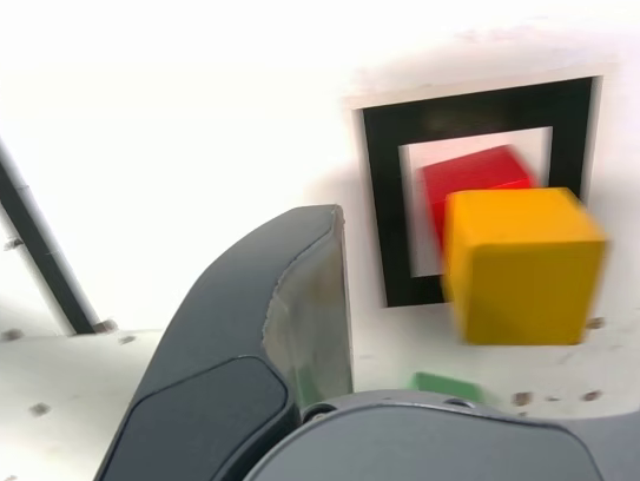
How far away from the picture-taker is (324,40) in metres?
0.186

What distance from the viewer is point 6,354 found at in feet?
0.967

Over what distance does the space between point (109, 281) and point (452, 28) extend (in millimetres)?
213

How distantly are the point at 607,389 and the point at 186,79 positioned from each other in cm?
27.9

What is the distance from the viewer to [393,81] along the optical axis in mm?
190

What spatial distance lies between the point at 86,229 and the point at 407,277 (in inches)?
6.61

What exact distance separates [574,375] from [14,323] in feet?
1.090

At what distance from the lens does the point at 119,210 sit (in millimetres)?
234

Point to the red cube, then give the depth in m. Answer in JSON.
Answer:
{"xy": [469, 182], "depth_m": 0.178}

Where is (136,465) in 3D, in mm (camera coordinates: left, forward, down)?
(25, 62, 30)

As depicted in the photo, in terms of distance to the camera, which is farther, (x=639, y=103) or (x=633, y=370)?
(x=633, y=370)

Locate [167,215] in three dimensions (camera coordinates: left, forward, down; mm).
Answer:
(76, 233, -13)

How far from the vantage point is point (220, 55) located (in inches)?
7.61

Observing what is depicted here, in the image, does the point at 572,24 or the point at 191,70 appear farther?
the point at 191,70

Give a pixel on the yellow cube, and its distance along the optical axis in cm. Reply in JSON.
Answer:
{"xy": [520, 264], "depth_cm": 13.1}

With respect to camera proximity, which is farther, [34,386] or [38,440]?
[38,440]

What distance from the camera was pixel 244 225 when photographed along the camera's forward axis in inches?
9.10

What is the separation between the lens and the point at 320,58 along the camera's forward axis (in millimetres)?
189

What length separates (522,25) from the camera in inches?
6.90
